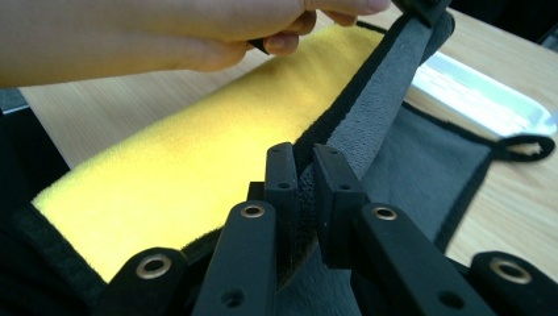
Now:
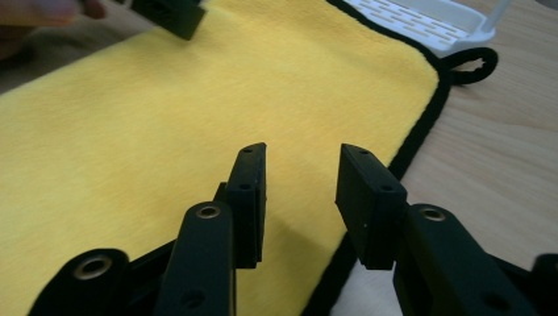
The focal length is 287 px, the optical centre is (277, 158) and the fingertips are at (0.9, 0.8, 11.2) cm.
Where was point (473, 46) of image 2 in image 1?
[535, 136]
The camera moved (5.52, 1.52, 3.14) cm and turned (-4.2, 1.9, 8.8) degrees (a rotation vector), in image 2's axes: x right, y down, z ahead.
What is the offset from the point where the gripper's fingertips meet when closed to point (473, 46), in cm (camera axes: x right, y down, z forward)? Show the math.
In image 1: (535, 136)
Lens distortion: small
Without the rotation = (535, 136) rotated by (4.2, -1.9, -8.8) degrees = (514, 78)
Disparity in x = 514 - 473 = 41 px
Pixels from centre = 514 - 277 = 237 px
Depth = (focal length * move right - pixels from centre * move ahead) / disparity = (287 * 5.52 - 237 * 3.14) / 41 = (1584.24 - 744.18) / 41 = 840.06 / 41 = 20.5 cm
Right of the camera ~ 14.2 cm
Down from the camera ~ -8.1 cm
Offset = (right, down, depth) - fingertips = (14.2, -8.1, 20.5) - (0.9, 0.8, 11.2) = (13.3, -8.9, 9.3) cm
Between the fingers? no
